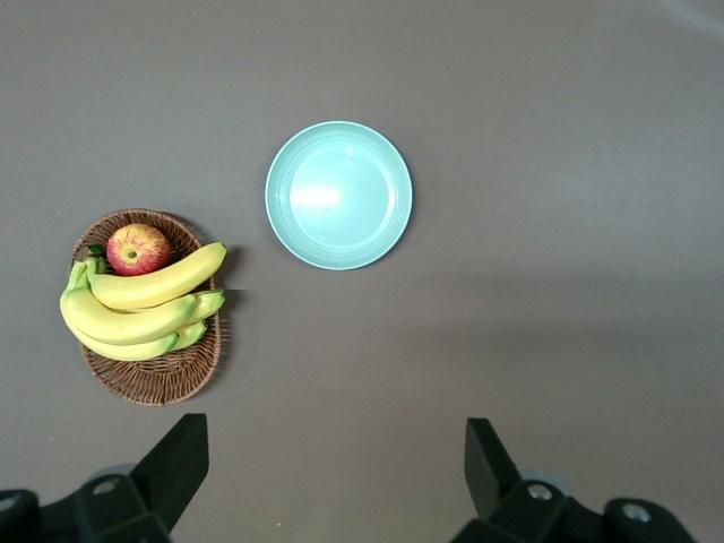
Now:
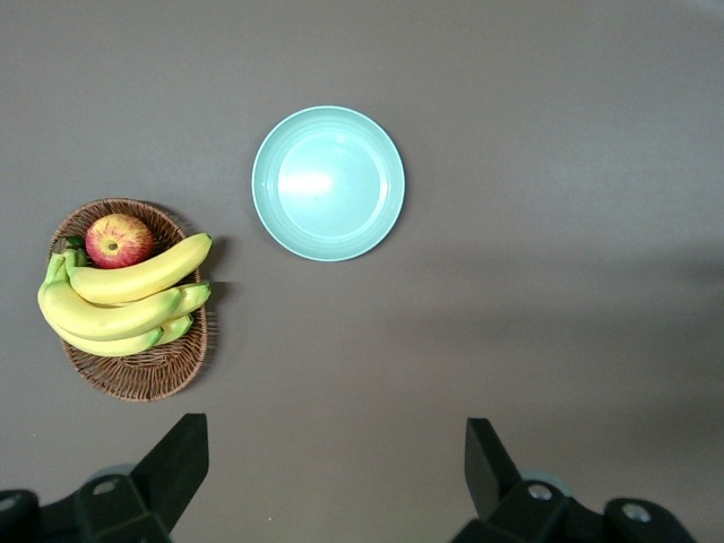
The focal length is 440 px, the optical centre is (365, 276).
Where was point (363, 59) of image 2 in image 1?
[372, 77]
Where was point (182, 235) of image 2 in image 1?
[198, 244]
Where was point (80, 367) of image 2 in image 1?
[98, 371]
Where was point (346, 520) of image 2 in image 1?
[354, 527]
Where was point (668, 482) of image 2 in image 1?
[675, 491]
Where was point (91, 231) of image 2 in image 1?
[112, 240]
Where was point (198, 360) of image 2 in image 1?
[211, 365]
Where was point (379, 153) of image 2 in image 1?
[387, 166]
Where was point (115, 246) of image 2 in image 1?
[135, 254]
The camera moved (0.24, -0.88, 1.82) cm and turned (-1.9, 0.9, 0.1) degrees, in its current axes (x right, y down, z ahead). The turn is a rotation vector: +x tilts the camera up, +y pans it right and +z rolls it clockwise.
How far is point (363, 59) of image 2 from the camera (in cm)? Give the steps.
Same point in image 1: (372, 77)
Lens distortion: small
Without the rotation = (372, 77) rotated by (1.9, -0.9, -0.1) degrees = (365, 59)
Shift in x = 365 - 363 = 2 px, too small to triangulate
Depth by eye ≈ 56.8 cm
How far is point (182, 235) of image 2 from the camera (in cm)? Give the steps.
Same point in image 1: (198, 244)
Lens distortion: small
Without the rotation = (198, 244) rotated by (1.9, -0.9, -0.1) degrees = (189, 229)
Shift in x = 189 - 182 = 7 px, too small to triangulate
Depth by eye ≈ 56.7 cm
